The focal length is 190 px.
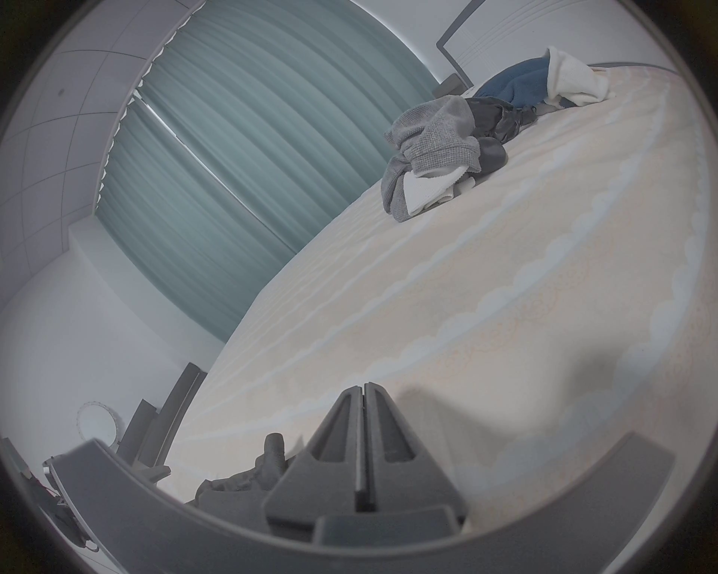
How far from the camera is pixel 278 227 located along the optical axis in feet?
4.710

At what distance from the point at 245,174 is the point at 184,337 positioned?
188.6cm

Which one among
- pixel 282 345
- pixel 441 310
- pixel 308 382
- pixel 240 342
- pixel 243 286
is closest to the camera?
pixel 441 310

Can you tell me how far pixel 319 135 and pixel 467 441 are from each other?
1557 millimetres

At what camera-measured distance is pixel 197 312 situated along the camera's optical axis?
1.844m

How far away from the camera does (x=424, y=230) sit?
215mm

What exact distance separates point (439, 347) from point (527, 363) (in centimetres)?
5.0

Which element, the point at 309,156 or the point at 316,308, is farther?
the point at 309,156

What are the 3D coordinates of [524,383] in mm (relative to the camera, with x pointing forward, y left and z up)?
(63, -73, -42)

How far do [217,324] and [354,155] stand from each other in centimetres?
226.0

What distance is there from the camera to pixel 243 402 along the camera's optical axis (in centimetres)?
25.2

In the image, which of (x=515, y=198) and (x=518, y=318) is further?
(x=515, y=198)

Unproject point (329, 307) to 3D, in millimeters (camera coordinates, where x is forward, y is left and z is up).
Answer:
(263, 40, -28)

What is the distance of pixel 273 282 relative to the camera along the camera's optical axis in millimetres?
1108

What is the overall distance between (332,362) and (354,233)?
354 millimetres

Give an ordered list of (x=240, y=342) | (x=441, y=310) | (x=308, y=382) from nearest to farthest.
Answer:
(x=441, y=310), (x=308, y=382), (x=240, y=342)

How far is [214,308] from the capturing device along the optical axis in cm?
183.0

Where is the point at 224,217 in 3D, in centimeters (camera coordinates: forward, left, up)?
(135.2, 111.0, 57.8)

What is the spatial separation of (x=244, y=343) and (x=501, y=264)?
632 millimetres

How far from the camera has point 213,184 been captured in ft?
3.940

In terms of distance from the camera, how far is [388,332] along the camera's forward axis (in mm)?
149

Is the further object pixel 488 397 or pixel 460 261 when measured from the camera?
pixel 460 261

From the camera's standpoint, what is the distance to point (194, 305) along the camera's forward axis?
1.795 m
